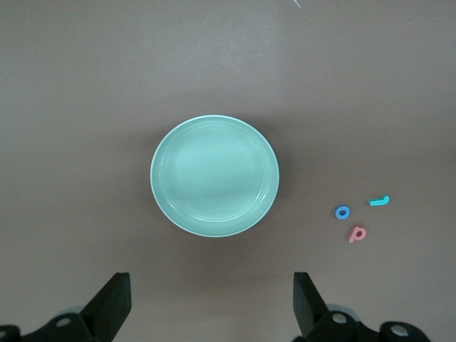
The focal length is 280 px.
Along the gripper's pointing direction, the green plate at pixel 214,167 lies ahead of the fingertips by 283 mm.
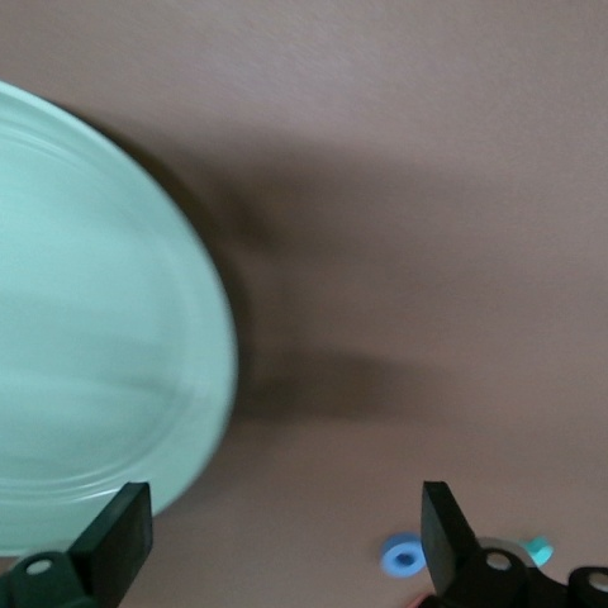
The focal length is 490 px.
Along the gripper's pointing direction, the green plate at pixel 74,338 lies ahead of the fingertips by 44 mm.
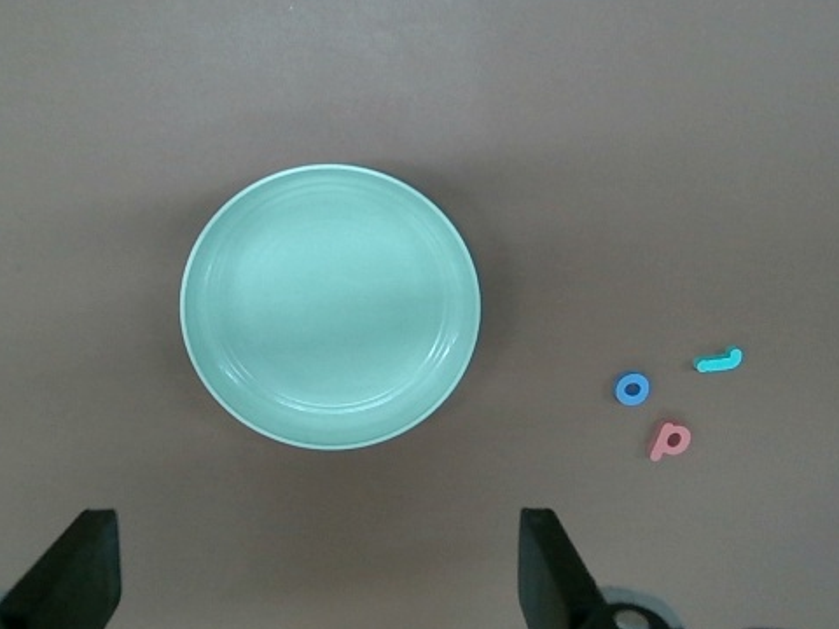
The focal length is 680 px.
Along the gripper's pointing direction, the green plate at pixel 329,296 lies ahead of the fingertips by 305 mm.
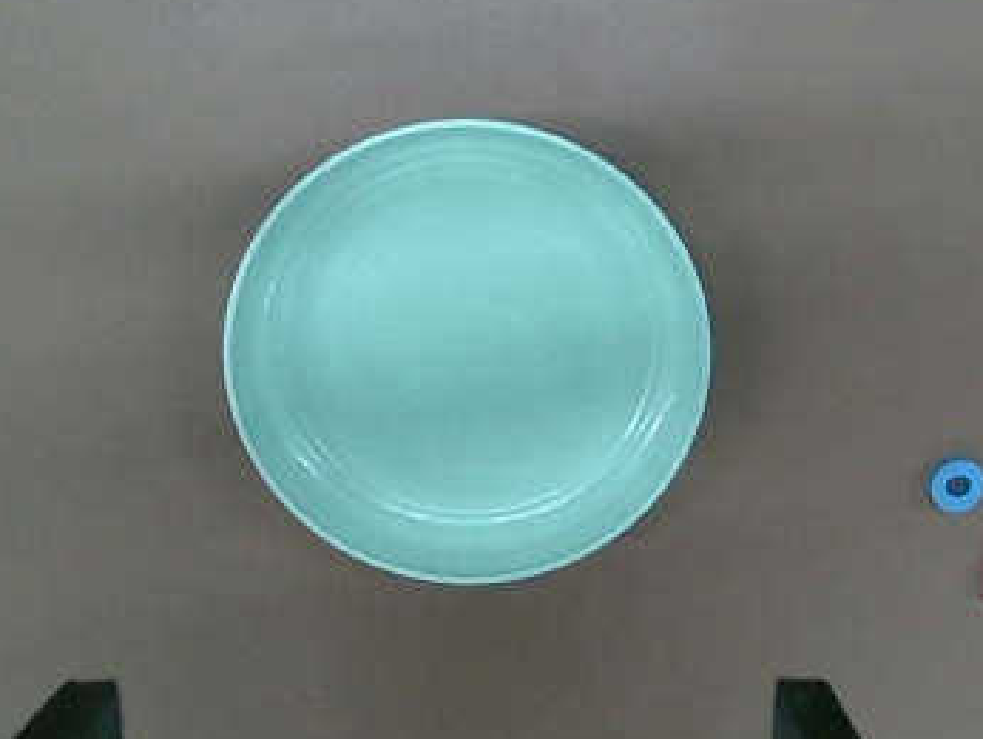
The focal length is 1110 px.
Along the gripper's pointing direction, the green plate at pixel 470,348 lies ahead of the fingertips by 306 mm.
